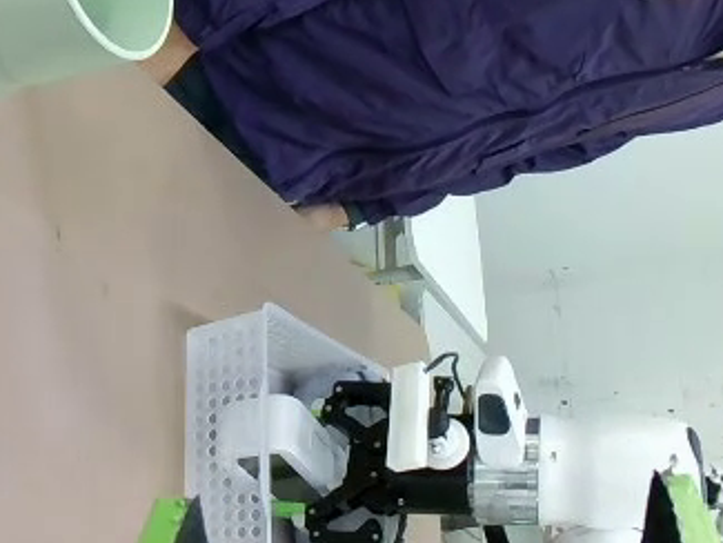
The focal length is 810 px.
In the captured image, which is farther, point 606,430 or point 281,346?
point 281,346

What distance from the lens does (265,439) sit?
0.550 metres

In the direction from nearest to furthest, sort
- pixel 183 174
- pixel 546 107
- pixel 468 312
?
1. pixel 183 174
2. pixel 546 107
3. pixel 468 312

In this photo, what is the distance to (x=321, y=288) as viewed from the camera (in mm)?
891

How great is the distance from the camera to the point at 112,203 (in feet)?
1.781

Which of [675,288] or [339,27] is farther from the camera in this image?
[675,288]

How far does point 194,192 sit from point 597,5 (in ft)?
1.218

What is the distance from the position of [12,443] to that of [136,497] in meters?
0.123

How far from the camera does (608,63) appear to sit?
26.62 inches

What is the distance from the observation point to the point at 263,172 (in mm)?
795

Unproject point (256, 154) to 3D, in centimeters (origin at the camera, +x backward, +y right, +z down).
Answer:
(-77.8, -10.2, -11.4)

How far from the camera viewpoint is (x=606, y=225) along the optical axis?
3.500 metres

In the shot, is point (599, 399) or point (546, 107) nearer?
point (546, 107)

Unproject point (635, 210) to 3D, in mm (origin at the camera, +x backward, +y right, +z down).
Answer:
(-3366, 1190, -264)

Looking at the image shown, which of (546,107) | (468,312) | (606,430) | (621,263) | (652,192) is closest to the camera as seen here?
(606,430)

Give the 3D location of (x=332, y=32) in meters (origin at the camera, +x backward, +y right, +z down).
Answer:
(-0.687, -0.026, -0.210)

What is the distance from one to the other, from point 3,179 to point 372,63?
0.361 m

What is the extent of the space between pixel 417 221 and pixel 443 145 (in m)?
0.791

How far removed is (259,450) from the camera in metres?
0.549

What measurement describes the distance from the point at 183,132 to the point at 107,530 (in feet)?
1.078

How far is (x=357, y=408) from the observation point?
67.2 centimetres

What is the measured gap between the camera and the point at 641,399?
3.445 m

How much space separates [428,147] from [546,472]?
0.349 meters
